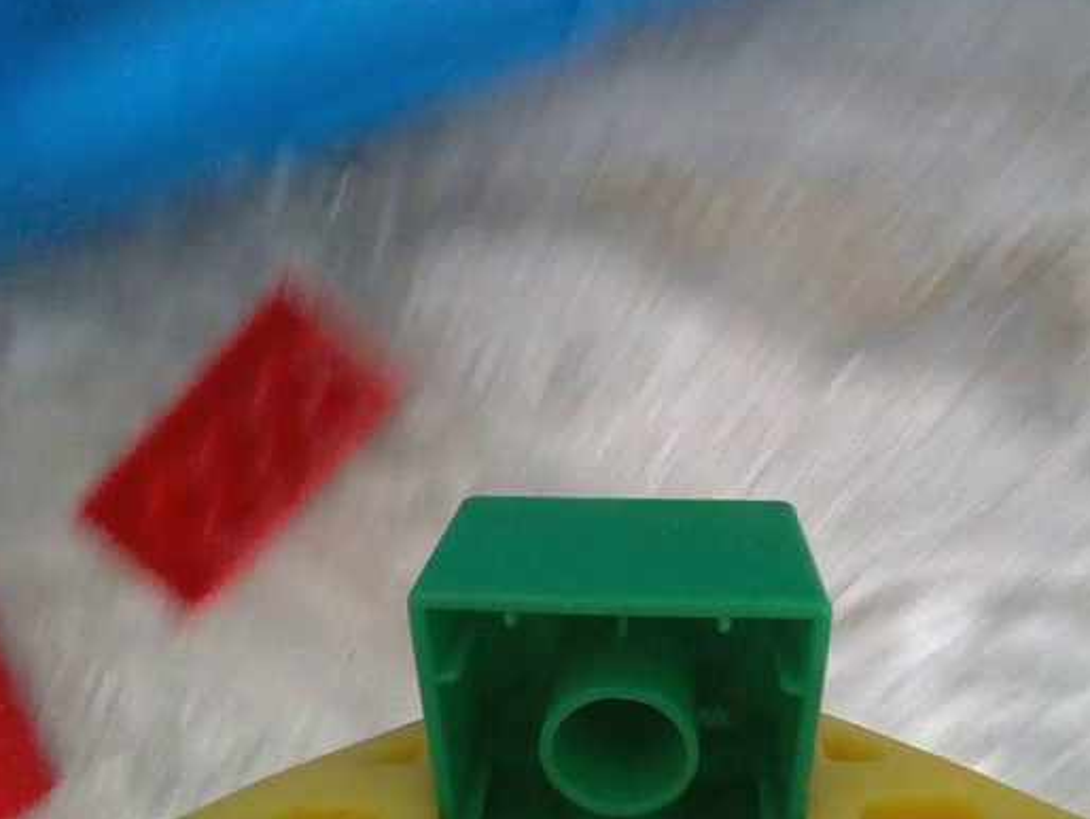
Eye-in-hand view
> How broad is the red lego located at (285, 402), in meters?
0.031
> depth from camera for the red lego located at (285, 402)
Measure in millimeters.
168
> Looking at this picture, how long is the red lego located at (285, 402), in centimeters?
6.2
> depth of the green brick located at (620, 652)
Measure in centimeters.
7.2
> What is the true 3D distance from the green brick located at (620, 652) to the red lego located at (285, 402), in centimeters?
11.9
